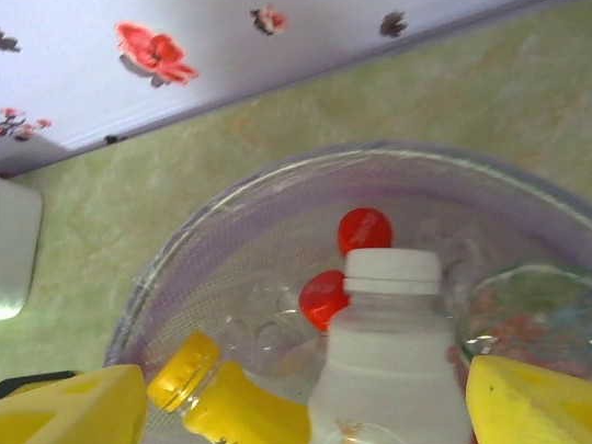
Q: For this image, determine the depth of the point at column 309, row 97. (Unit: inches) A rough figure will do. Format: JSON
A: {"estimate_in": 22}
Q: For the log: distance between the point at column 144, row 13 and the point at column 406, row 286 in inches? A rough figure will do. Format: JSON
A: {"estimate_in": 18}
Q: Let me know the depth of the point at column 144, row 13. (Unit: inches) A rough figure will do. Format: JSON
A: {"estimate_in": 19}
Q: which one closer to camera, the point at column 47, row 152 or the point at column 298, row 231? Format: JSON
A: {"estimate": "point at column 298, row 231"}
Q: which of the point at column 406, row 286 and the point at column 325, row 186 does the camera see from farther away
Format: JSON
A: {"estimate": "point at column 325, row 186"}
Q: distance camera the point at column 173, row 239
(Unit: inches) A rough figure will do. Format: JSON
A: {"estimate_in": 9}
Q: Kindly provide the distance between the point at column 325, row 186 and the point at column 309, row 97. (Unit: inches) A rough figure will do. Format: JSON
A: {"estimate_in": 14}
